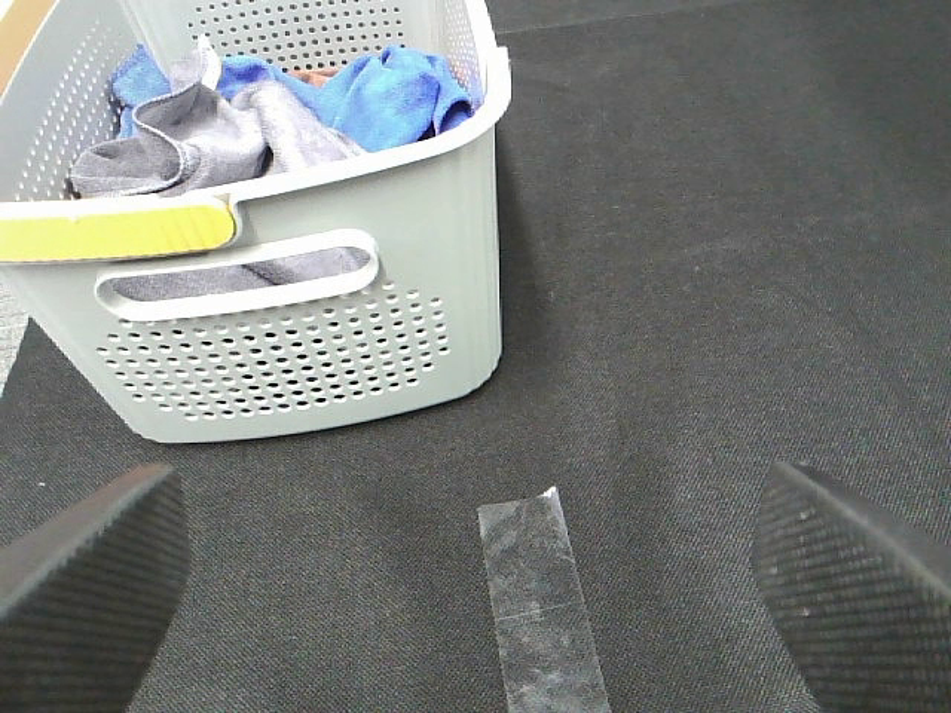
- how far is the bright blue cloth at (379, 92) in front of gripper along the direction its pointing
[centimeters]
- approximately 43.0 cm
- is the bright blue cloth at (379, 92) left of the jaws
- yes
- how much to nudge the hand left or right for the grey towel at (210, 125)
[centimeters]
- 16.5 cm left
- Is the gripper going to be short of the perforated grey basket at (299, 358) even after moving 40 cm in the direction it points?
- no
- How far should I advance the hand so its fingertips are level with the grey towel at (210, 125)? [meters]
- approximately 0.395 m
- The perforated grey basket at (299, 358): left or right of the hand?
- left
